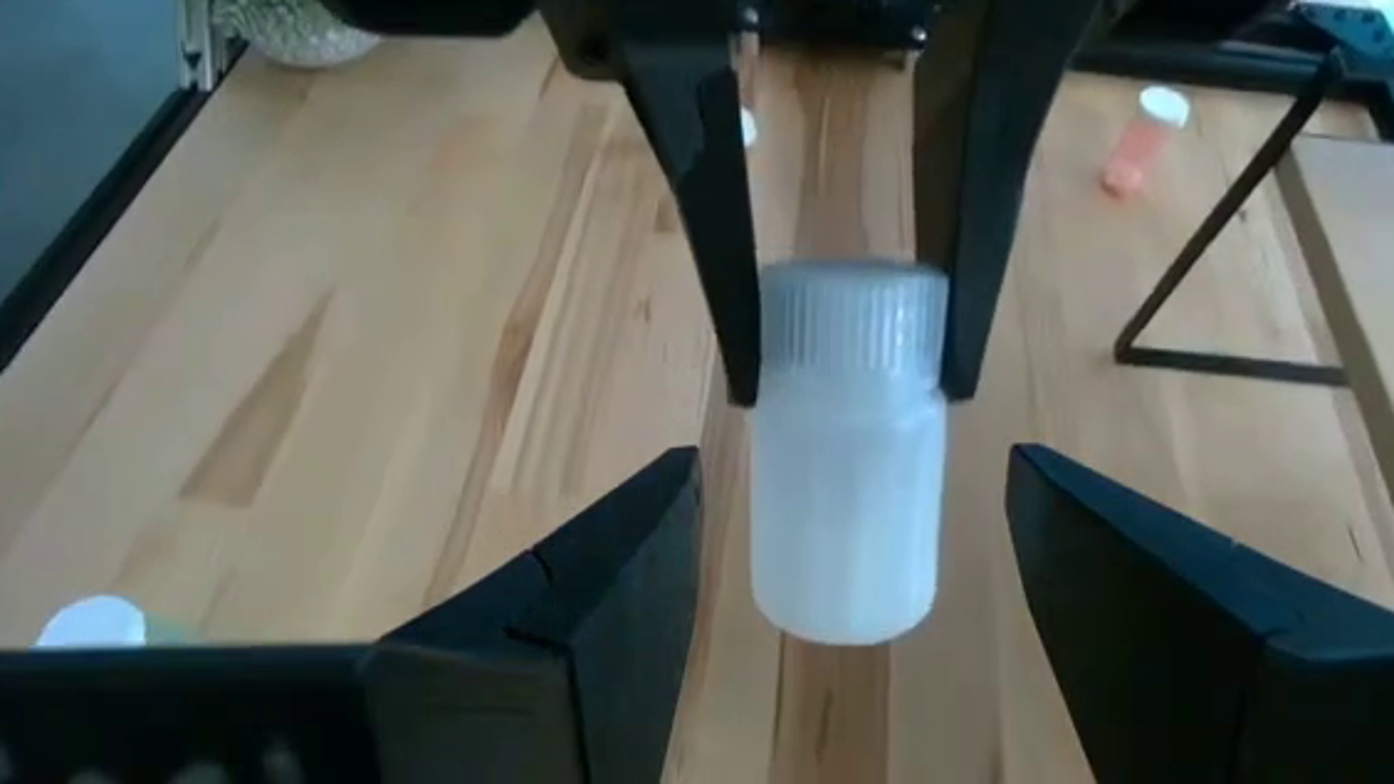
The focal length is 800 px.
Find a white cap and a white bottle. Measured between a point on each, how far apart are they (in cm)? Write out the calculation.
White cap: at (97, 622), depth ≈ 24.5 cm
White bottle: at (851, 411), depth ≈ 12.1 cm
Offset across the image ≈ 23.7 cm
Depth offset = 24.5 − 12.1 = 12.4 cm
Straight-line distance = √(offset across the image² + depth offset²) = √(23.7² + 12.4²) = 26.7 cm
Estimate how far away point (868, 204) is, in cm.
44.8
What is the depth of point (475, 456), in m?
0.347
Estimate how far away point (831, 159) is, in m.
0.466
